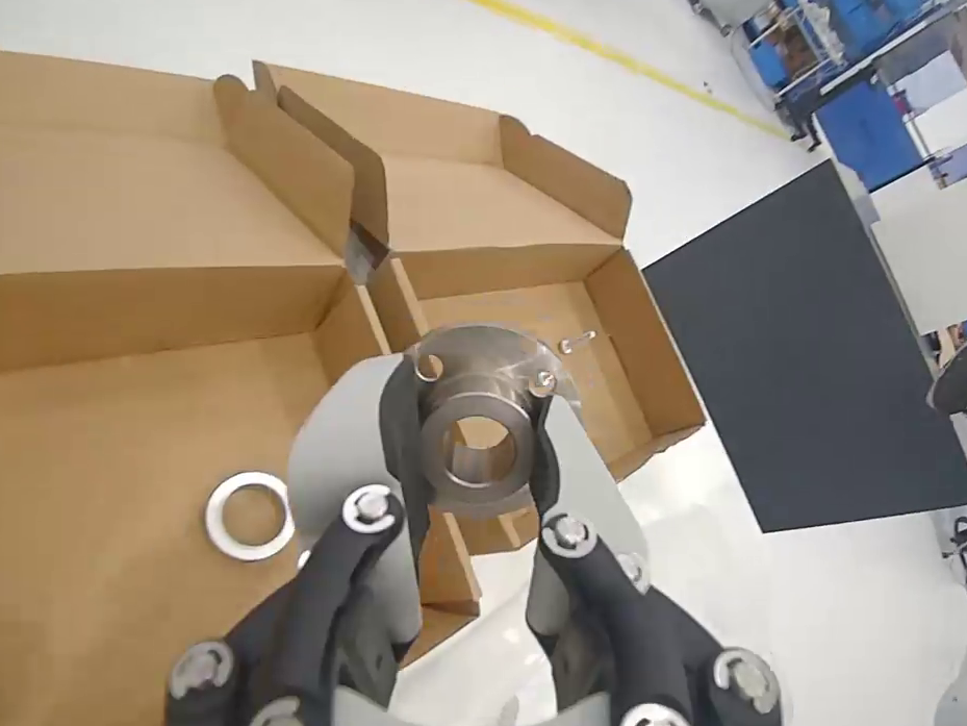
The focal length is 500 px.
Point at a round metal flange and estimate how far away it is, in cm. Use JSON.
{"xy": [225, 543], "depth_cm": 26.5}
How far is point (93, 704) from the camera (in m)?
0.217
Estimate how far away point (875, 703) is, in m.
2.567
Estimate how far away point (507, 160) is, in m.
0.625
